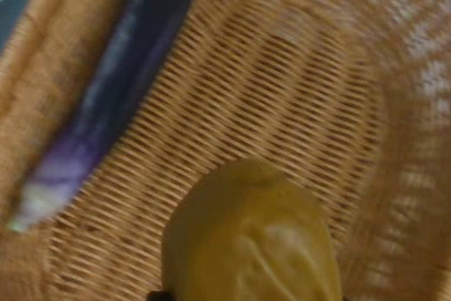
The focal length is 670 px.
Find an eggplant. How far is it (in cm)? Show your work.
Position in the image: (106, 85)
Edges: (86, 88), (134, 114)
Size in pixels = √((134 − 86)² + (114 − 88)²) = 55 px
Physical size ≈ 3.4 cm
Distance from the camera = focal length × physical size / size in pixels = 670 × 3.4 / 55 = 41.4 cm
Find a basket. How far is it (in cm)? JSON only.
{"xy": [334, 85], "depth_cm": 43.2}
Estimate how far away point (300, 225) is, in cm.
15.9
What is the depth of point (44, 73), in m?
0.415
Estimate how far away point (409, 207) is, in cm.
38.6
